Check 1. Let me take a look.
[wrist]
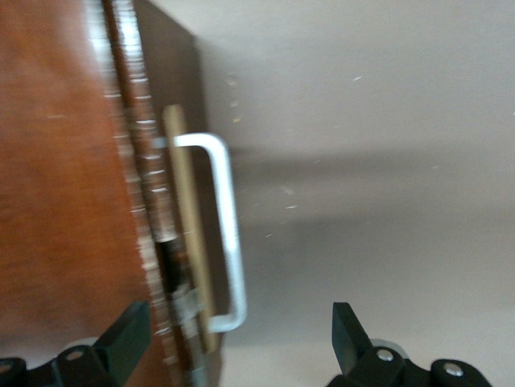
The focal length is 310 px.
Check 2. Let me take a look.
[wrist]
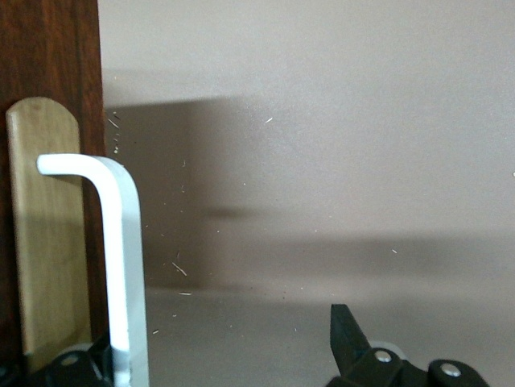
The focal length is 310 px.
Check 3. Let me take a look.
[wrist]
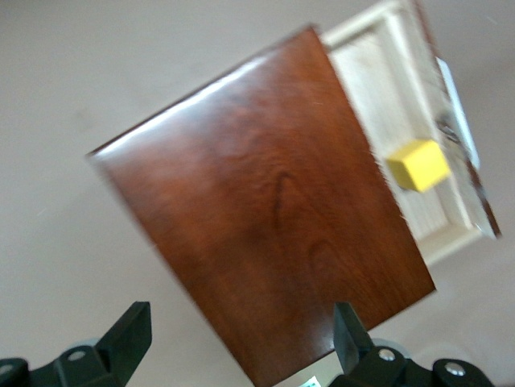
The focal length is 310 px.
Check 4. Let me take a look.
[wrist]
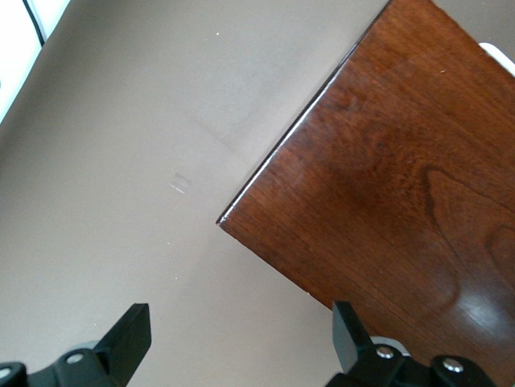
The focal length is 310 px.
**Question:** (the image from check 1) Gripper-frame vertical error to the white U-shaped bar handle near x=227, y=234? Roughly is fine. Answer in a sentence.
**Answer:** It's 0.03 metres up.

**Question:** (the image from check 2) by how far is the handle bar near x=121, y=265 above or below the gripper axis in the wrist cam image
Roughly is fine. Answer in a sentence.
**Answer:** Moving 0.04 metres up aligns it.

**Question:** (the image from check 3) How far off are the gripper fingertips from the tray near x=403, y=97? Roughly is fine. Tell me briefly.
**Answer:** Close to 0.37 metres.

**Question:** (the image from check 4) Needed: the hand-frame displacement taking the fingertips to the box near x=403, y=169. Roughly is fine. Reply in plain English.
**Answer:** 0.14 metres right, 0.08 metres up and 0.12 metres forward in the gripper frame.

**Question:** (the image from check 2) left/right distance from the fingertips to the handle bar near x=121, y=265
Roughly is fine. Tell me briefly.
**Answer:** 0.04 metres left.

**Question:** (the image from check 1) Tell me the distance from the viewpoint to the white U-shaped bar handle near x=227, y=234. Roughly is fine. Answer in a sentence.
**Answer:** It's 0.24 metres away.

